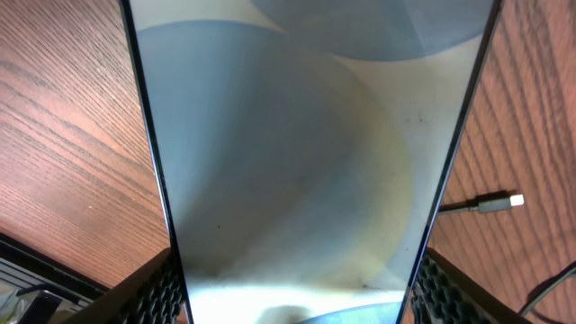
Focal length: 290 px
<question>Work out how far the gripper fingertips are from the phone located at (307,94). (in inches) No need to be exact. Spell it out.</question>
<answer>Two inches</answer>
